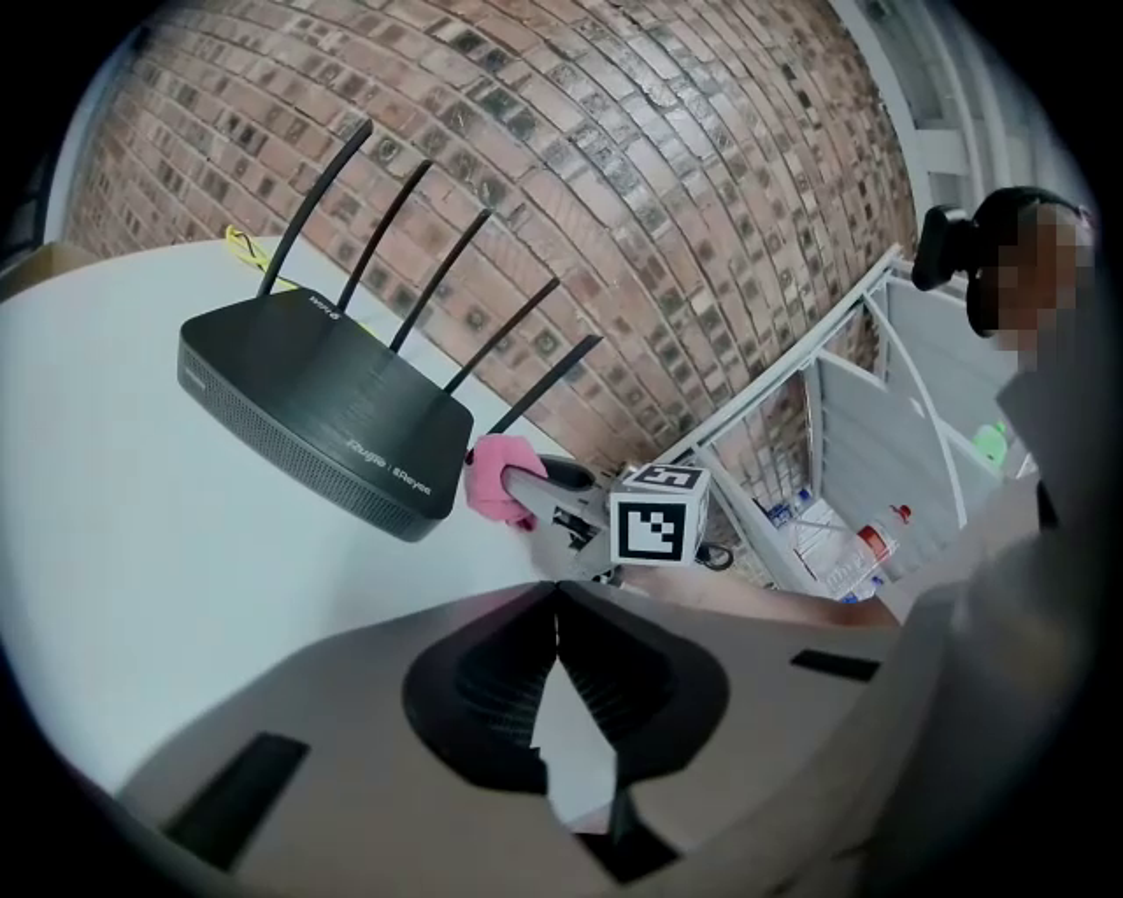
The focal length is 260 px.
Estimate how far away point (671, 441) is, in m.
0.696
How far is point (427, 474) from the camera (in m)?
0.203
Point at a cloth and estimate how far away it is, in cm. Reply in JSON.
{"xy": [493, 481], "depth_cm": 27.7}
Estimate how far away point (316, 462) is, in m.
0.139
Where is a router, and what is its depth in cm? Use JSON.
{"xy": [323, 413], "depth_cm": 15.2}
